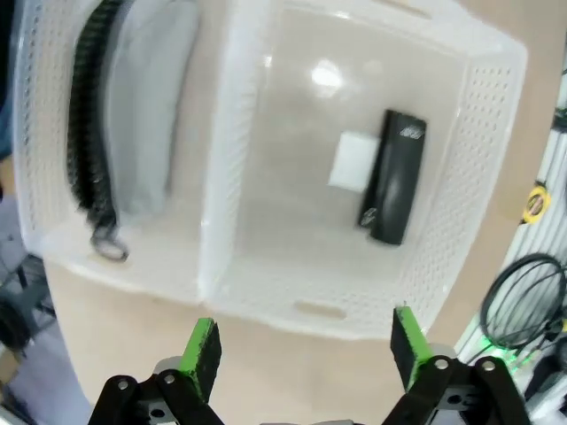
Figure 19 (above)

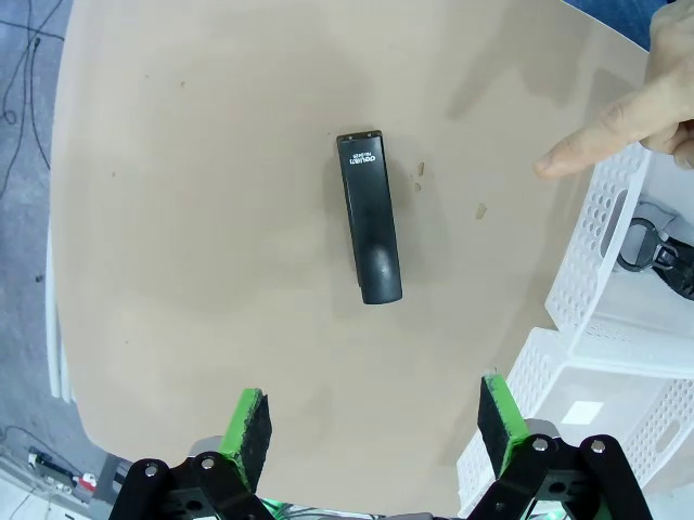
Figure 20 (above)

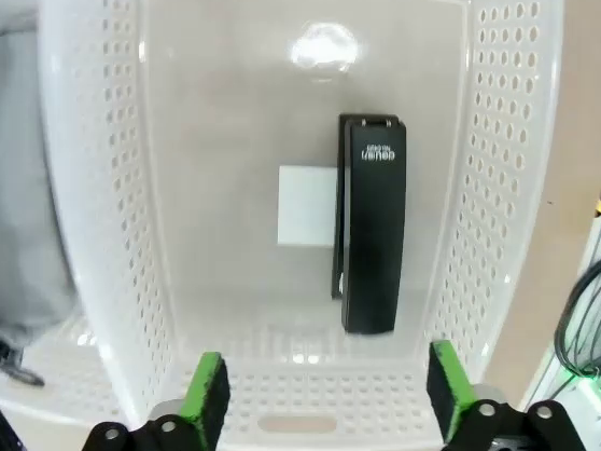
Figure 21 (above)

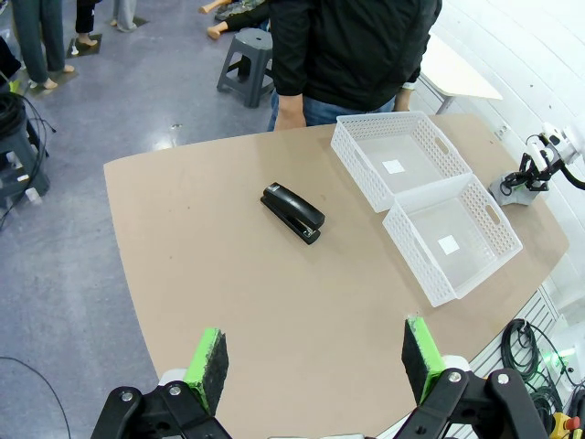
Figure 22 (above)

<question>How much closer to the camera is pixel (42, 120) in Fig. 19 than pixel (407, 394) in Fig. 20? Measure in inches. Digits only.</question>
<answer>5.2</answer>
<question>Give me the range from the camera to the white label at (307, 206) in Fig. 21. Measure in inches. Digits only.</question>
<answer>9.3</answer>
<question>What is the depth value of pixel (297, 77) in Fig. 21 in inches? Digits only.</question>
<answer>8.1</answer>
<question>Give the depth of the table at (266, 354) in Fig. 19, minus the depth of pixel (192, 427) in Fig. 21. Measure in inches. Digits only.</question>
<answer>12.3</answer>
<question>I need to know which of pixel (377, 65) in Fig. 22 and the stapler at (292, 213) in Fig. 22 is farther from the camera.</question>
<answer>pixel (377, 65) in Fig. 22</answer>
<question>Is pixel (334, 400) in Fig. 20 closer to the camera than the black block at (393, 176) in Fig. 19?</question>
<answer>no</answer>
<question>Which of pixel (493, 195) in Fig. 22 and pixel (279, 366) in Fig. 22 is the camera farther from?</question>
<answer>pixel (493, 195) in Fig. 22</answer>
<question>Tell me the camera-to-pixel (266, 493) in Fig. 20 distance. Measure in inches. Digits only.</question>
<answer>17.3</answer>
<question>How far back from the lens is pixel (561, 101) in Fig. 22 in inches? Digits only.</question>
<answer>50.7</answer>
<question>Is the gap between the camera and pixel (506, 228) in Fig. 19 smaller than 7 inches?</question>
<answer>no</answer>
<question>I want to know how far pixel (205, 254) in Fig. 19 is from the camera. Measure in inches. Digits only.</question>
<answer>10.3</answer>
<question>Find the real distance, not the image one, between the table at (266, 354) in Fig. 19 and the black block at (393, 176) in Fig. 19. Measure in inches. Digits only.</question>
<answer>11.4</answer>
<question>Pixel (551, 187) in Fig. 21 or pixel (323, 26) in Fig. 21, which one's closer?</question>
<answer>pixel (323, 26) in Fig. 21</answer>
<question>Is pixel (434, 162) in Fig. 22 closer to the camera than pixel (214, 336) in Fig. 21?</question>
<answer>no</answer>
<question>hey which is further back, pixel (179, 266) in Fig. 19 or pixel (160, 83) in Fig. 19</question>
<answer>pixel (179, 266) in Fig. 19</answer>
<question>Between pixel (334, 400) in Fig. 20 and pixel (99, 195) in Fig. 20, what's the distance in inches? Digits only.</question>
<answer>11.4</answer>
